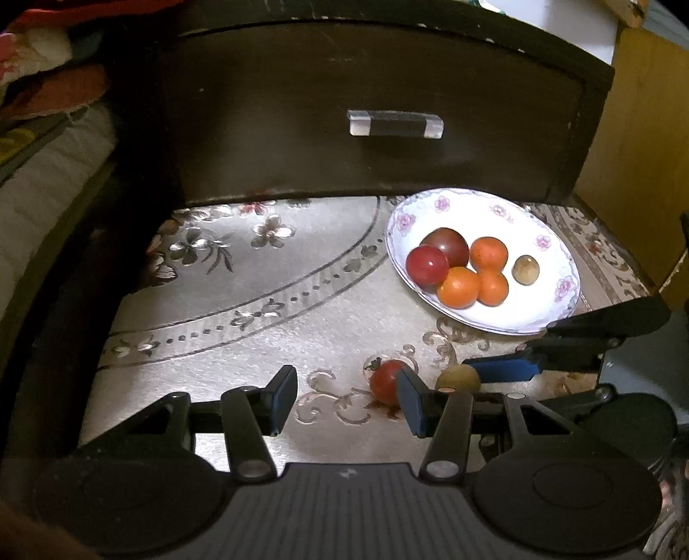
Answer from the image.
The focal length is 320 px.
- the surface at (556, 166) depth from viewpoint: 31.9 cm
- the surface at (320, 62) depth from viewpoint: 22.5 cm
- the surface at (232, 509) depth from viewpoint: 4.6 cm
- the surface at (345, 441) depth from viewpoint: 18.1 cm
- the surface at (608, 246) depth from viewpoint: 32.0 cm
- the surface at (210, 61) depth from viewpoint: 20.7 cm
